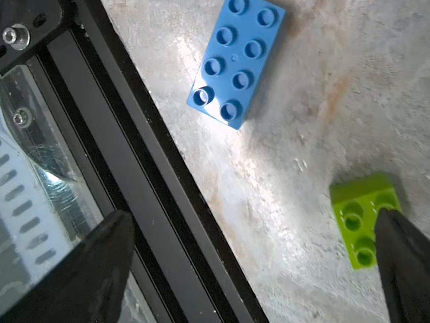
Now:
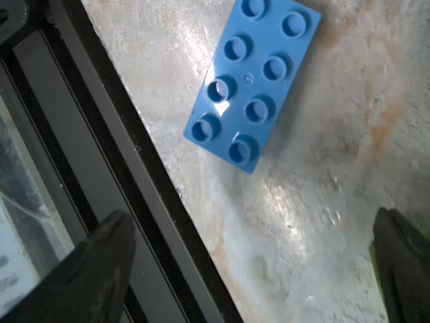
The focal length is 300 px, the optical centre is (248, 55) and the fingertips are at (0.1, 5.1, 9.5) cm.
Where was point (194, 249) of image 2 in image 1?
[194, 199]
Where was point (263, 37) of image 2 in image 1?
[244, 27]
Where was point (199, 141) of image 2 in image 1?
[198, 106]
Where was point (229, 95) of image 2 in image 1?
[220, 70]
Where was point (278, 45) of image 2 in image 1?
[255, 32]
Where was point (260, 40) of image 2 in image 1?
[242, 29]
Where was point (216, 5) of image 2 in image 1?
[210, 7]
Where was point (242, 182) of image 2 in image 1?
[232, 142]
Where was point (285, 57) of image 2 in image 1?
[260, 41]
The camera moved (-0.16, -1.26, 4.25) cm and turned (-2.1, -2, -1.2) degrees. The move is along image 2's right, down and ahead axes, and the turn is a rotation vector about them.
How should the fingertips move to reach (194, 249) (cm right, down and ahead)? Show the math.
Same point in image 1: (194, 199)
Lens distortion: small
With the camera's turn undone = (194, 199) rotated by (2.1, 2, 1.2) degrees = (203, 184)
Disparity in y = 184 - 249 = -65 px
Pixels from centre = 184 - 55 = 129 px
Depth = (focal length * move down - pixels from centre * move ahead) / disparity = (300 * (-1.26) - 129 * 4.25) / (-65) = (-378 - 548.25) / (-65) = -926.25 / (-65) = 14.2 cm
Right of the camera ~ -2.6 cm
Down from the camera ~ 8.6 cm
From the fingertips = (right, down, depth) - fingertips = (-2.6, 8.6, 14.2) - (0.1, 5.1, 9.5) = (-2.7, 3.5, 4.7) cm
Between the fingers? no
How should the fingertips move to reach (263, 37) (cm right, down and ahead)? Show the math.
Same point in image 1: (244, 27)
Lens distortion: small, but non-square pixels can throw off triangulation
Estimated depth ~ 11.2 cm
Right of the camera = (x - centre x) * depth / focal length = (263 - 248) * 11.2 / 300 = 0.6 cm
Down from the camera = (y - centre y) * depth / focal length = (37 - 55) * 11.2 / 300 = -0.7 cm
From the fingertips = (right, down, depth) - fingertips = (0.6, -0.7, 11.2) - (0.1, 5.1, 9.5) = (0.5, -5.8, 1.7) cm
Between the fingers? no
